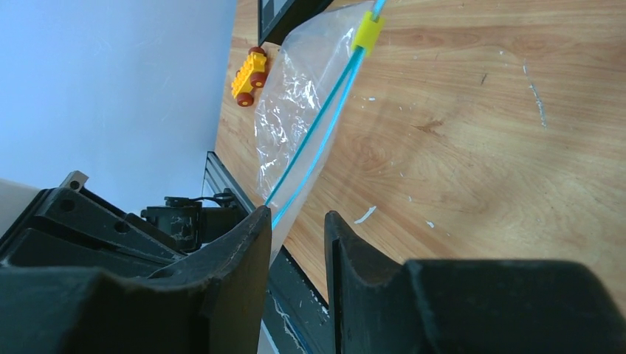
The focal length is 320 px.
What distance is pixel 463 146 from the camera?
209 millimetres

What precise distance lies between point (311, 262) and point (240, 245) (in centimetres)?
28.0

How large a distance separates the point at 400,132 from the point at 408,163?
2.7cm

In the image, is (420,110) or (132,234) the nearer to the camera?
(132,234)

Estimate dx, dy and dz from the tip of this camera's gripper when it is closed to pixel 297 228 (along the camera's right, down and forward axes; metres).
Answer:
(-0.009, 0.049, 0.246)

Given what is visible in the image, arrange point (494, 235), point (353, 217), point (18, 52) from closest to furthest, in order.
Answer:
point (494, 235) → point (353, 217) → point (18, 52)

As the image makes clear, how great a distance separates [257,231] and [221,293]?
0.139 feet

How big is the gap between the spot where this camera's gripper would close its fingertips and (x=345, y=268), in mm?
73

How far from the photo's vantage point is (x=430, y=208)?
8.99 inches

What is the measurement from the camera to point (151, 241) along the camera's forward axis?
0.678 ft

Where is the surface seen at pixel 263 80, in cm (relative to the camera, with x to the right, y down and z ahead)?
(-7.2, -14.9, 49.4)

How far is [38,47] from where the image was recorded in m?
0.588

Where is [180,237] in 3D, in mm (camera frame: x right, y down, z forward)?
(-198, 95, 484)

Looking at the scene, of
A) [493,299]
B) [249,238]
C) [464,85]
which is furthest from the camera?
[464,85]

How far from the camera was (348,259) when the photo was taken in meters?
0.083

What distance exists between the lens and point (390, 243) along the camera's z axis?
0.855 feet

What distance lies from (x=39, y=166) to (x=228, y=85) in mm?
425

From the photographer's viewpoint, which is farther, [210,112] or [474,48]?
[210,112]

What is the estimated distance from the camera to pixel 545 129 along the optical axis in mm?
168

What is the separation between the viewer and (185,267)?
0.077 metres

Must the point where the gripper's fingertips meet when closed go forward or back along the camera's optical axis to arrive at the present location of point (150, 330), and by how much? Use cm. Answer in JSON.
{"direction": "back", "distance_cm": 10.3}

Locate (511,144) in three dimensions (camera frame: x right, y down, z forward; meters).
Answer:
(0.117, -0.018, 0.183)

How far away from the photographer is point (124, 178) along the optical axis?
73.7 cm

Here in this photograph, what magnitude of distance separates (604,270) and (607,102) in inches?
3.09

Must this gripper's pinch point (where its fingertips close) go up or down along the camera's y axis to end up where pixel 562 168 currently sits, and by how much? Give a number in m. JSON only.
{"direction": "up", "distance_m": 0.021}

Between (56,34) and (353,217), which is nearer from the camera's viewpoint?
(353,217)

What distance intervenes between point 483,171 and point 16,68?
30.95 inches
